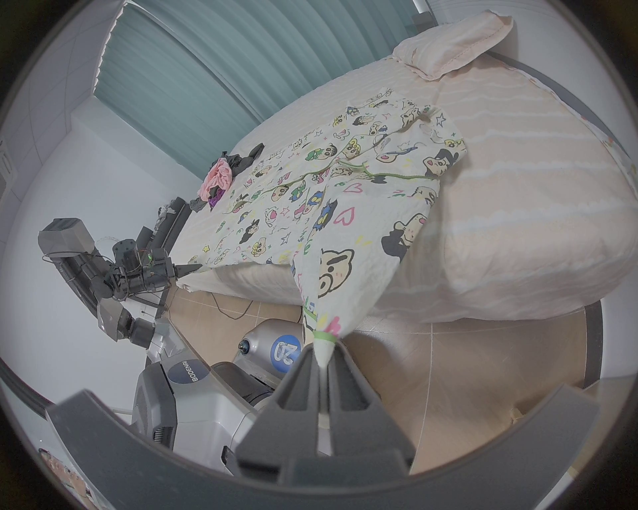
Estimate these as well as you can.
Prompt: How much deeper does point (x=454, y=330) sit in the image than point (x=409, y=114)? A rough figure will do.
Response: How much farther point (x=454, y=330) is than point (x=409, y=114) from the camera: 163 millimetres.

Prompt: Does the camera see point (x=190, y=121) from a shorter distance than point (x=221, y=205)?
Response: No

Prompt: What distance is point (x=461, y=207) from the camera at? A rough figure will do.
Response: The z-distance from the camera to point (x=461, y=207) is 165 millimetres.

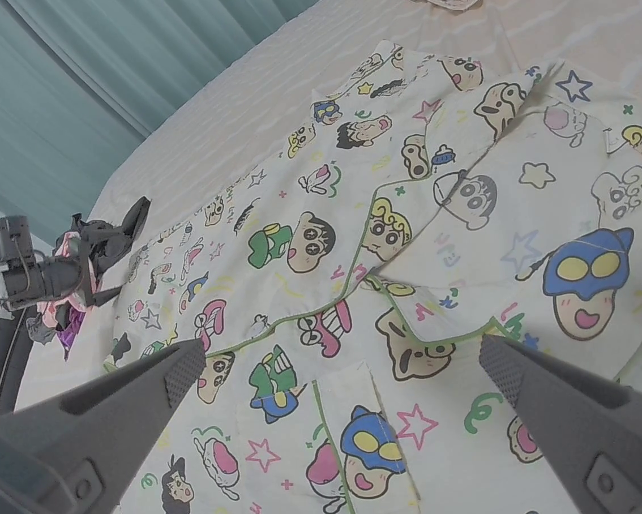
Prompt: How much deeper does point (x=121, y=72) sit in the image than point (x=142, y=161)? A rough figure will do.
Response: How much farther point (x=121, y=72) is than point (x=142, y=161) from the camera: 171 millimetres.

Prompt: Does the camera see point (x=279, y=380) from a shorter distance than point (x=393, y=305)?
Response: No

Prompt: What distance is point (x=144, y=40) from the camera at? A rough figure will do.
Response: The z-distance from the camera to point (x=144, y=40) is 1085 millimetres.

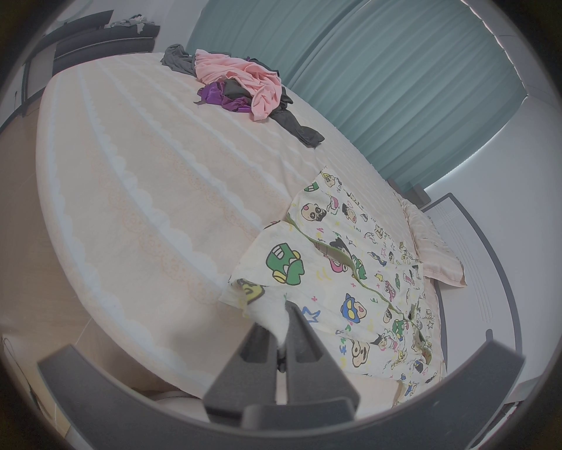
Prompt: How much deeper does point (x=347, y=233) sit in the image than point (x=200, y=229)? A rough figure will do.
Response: How much farther point (x=347, y=233) is than point (x=200, y=229) from the camera: 133 millimetres.

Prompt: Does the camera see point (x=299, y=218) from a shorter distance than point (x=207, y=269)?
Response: No

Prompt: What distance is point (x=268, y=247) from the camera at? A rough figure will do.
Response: The z-distance from the camera to point (x=268, y=247) is 158 millimetres.

